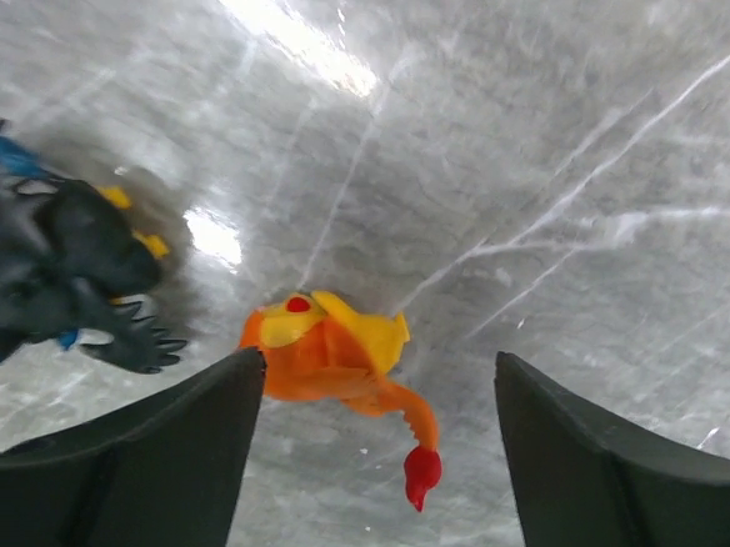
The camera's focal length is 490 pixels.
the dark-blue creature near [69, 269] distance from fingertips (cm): 10
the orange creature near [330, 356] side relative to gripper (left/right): left
